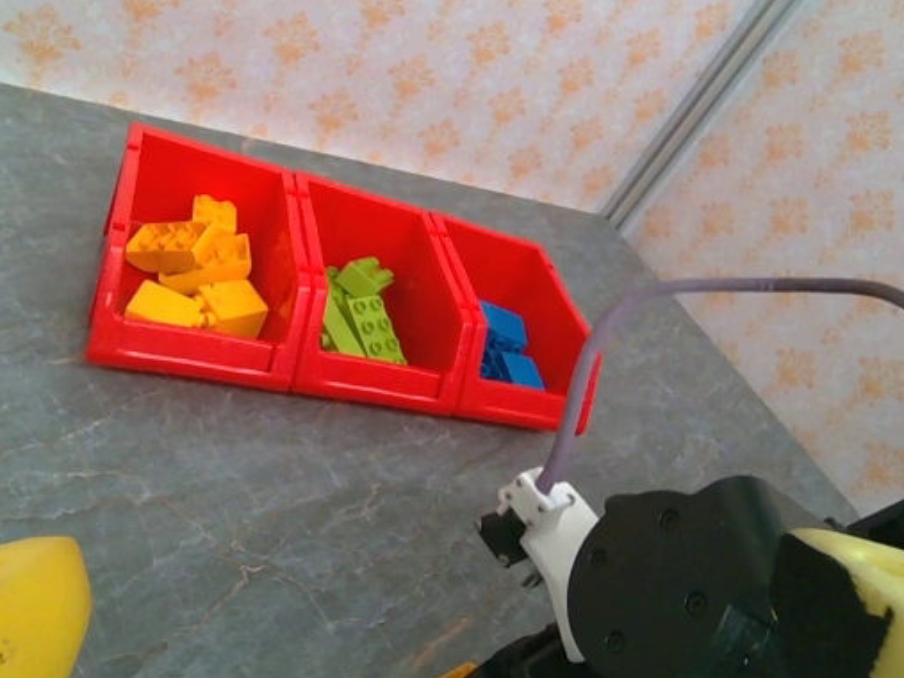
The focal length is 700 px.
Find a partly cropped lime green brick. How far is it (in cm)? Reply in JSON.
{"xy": [362, 277], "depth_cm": 53.7}
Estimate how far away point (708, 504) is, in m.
0.199
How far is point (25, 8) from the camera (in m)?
0.578
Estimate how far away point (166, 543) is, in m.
0.359
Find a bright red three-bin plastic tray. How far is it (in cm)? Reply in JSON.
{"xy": [307, 223], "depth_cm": 48.9}
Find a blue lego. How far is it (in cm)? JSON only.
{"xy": [521, 370], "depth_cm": 56.0}
